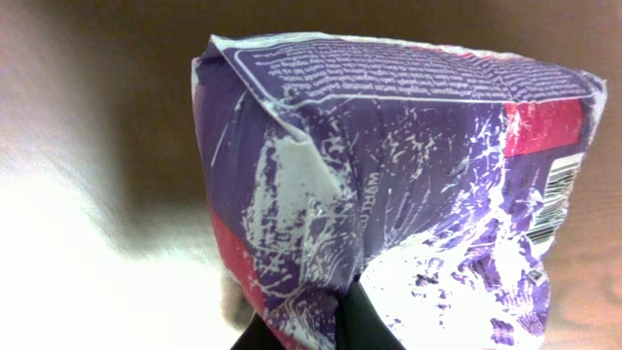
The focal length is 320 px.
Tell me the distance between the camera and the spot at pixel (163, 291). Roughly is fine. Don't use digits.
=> Eleven centimetres.
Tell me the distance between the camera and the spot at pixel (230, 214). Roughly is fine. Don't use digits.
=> Six centimetres.
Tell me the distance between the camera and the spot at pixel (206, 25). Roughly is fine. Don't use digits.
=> Ten centimetres.
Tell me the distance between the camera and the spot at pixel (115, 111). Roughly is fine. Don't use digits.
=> Nine centimetres.
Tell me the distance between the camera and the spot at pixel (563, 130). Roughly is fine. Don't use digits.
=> Nine centimetres.
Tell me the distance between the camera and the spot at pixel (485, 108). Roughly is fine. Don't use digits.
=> Seven centimetres.
